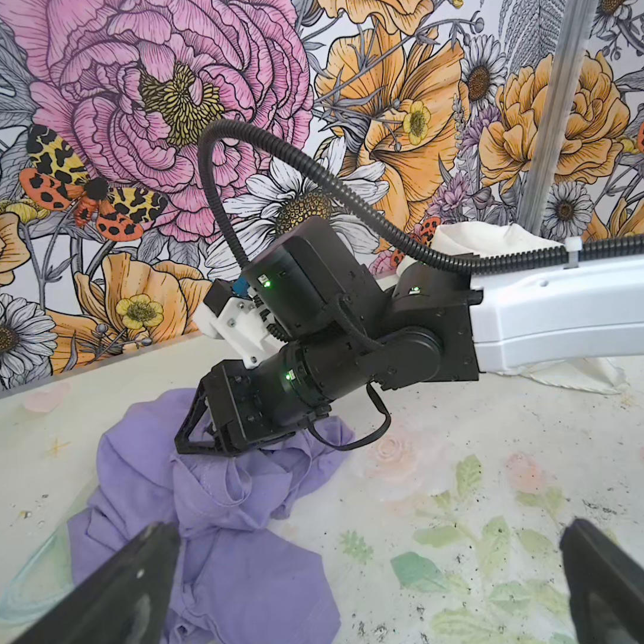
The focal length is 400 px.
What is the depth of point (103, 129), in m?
0.484
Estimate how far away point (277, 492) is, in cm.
37.2
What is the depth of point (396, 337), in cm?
25.6
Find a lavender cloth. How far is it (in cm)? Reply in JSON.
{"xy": [252, 596], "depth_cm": 32.5}
